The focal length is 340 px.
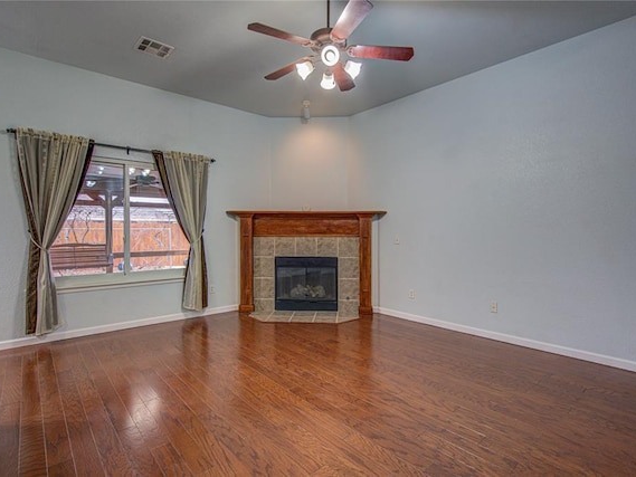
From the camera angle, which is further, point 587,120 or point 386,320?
point 386,320

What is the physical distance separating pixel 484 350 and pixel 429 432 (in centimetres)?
172

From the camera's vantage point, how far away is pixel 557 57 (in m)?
3.23

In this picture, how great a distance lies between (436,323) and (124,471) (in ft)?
11.6

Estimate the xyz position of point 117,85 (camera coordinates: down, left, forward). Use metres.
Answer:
(-1.84, 2.39, 4.16)

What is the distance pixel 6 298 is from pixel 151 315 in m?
1.42

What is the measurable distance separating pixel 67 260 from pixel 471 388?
432cm

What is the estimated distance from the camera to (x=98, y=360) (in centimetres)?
324

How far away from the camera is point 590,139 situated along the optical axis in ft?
10.1

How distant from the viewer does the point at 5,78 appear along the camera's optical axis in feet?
11.5

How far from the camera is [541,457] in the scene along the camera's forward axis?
1794 mm

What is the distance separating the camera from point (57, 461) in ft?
6.01

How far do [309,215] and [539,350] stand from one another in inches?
128

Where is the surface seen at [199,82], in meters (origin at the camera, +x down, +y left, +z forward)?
(-1.92, 1.45, 4.23)

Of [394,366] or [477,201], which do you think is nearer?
[394,366]

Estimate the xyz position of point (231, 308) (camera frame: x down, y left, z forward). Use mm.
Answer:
(1058, 1287, 5165)

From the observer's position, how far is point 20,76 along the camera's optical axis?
3586mm

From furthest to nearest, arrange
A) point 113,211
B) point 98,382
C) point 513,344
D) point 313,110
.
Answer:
point 313,110 > point 113,211 > point 513,344 > point 98,382

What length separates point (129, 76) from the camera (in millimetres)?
4094

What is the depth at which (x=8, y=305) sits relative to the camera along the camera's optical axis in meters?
3.55

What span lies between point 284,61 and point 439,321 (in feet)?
11.6

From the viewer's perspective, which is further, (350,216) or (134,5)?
(350,216)

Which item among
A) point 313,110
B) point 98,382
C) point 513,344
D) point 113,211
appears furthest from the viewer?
point 313,110
